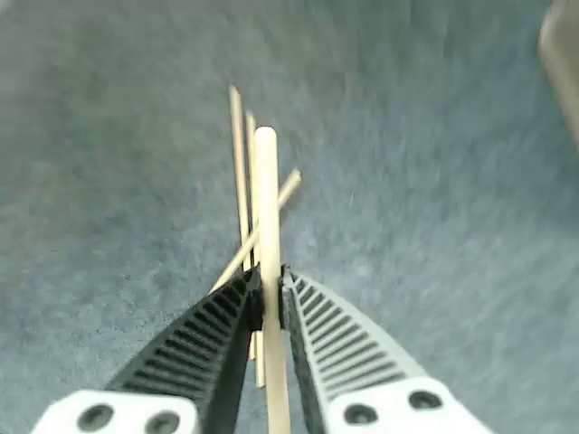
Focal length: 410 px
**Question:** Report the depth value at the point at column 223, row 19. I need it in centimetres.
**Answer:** Roughly 27.9 centimetres from the viewpoint.

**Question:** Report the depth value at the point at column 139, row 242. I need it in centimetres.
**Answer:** Roughly 32.1 centimetres from the viewpoint.

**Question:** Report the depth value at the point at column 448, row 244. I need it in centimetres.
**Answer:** Roughly 25.0 centimetres from the viewpoint.

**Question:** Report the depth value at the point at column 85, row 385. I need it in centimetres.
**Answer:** Roughly 35.2 centimetres from the viewpoint.

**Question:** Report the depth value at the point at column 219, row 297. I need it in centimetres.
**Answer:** Roughly 11.5 centimetres from the viewpoint.

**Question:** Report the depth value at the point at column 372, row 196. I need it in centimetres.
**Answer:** Roughly 26.1 centimetres from the viewpoint.

